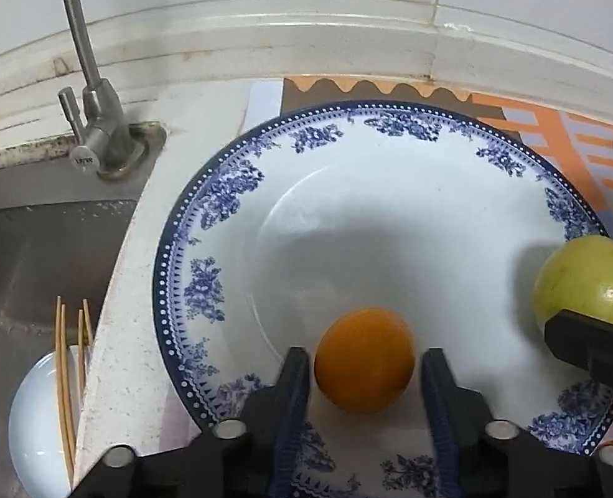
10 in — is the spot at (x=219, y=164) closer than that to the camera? yes
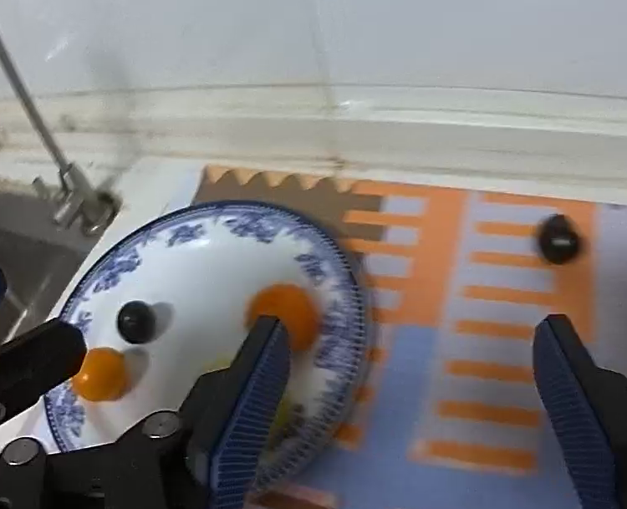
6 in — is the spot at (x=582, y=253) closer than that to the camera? no
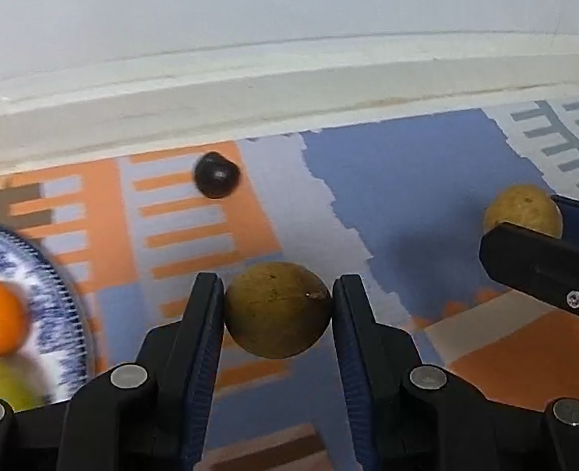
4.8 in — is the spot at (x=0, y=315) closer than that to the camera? no
